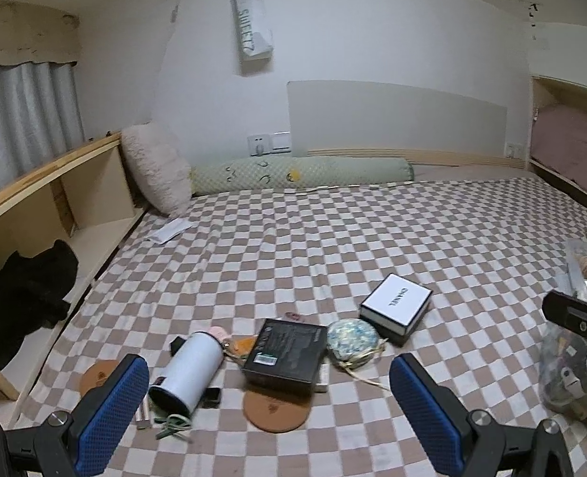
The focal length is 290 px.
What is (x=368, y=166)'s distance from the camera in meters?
1.092

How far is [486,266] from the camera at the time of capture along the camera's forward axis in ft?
1.991

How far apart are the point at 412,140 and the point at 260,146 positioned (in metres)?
0.668

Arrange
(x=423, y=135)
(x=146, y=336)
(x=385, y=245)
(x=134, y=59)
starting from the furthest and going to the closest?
(x=423, y=135)
(x=134, y=59)
(x=385, y=245)
(x=146, y=336)

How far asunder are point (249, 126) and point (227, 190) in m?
0.283

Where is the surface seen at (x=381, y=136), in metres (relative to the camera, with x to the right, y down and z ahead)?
(0.382, -0.446, 1.162)

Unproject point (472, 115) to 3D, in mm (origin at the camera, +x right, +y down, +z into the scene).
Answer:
(879, -624, 1133)

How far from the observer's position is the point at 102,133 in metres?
0.989

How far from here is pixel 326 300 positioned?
0.548 m

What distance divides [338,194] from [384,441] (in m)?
0.824

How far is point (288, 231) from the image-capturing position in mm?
798

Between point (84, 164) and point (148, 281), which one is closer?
point (148, 281)

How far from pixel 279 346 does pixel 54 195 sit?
87.3 cm

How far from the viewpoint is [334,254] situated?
68.8cm

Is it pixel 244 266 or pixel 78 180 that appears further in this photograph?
pixel 78 180

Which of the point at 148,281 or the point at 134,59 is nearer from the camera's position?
the point at 148,281

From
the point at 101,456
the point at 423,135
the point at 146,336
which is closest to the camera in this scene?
the point at 101,456

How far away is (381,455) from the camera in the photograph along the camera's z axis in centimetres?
27.5

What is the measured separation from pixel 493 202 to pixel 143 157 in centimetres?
123.5

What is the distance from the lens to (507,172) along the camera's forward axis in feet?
3.871

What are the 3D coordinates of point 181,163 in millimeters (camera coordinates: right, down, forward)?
(-379, -268, 930)

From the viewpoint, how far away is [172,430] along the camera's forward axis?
0.966 feet

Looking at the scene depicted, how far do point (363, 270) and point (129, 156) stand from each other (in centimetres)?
73.5
